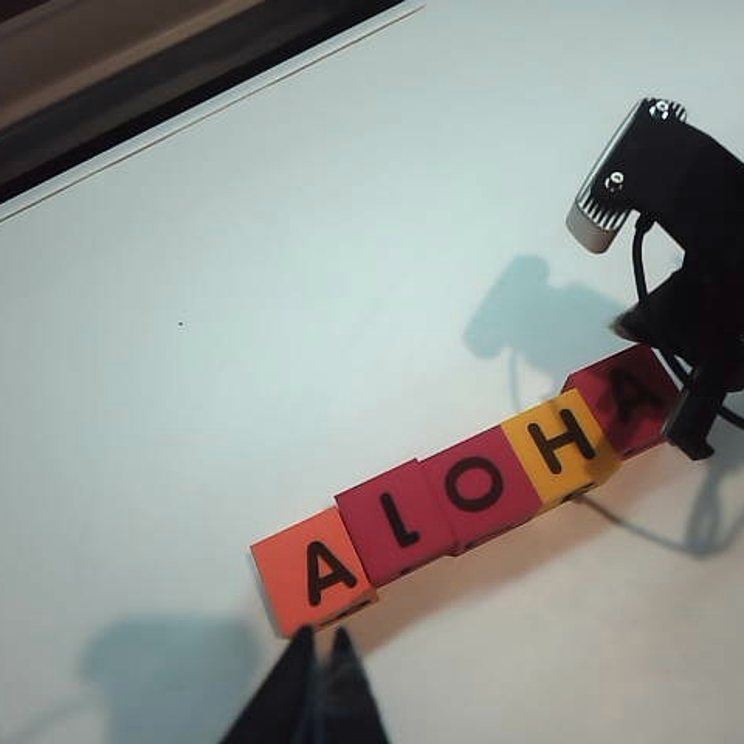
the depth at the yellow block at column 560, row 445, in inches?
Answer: Estimated at 15.2 inches.
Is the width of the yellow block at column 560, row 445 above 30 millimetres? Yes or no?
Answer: Yes
